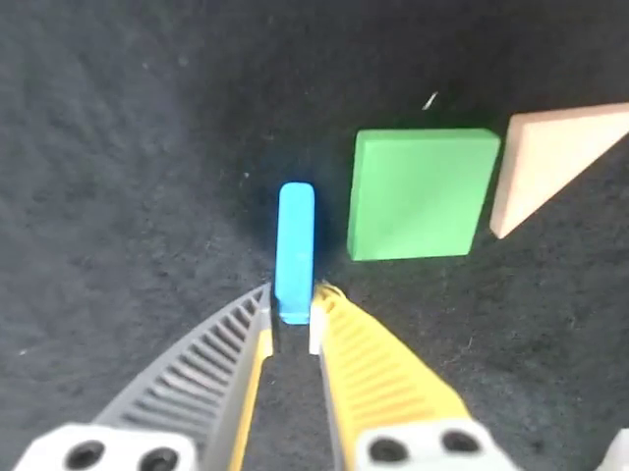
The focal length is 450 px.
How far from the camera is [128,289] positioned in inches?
5.00

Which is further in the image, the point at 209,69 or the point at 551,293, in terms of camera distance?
the point at 551,293

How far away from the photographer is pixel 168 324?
13.4cm

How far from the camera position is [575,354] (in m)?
0.175

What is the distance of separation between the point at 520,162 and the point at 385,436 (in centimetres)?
8.0

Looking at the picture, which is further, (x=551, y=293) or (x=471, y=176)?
(x=551, y=293)

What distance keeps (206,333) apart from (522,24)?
0.335 feet

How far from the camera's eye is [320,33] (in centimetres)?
10.0

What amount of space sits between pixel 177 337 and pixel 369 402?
72 millimetres

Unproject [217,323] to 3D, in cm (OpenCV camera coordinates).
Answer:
(-2.0, 2.2, 10.6)

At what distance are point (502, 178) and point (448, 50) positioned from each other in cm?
4.0

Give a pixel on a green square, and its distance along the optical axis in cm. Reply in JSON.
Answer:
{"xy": [423, 192], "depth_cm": 11.8}

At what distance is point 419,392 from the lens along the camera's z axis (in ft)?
0.292

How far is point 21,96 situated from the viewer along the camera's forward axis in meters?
0.099

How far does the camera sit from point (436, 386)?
90 mm

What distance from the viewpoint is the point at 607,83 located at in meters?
0.114

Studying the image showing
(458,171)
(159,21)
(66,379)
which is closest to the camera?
(159,21)

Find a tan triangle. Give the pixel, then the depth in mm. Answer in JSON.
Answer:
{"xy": [550, 162], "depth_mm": 118}

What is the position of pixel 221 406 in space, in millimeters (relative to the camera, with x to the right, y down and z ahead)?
(-15, 33, 83)
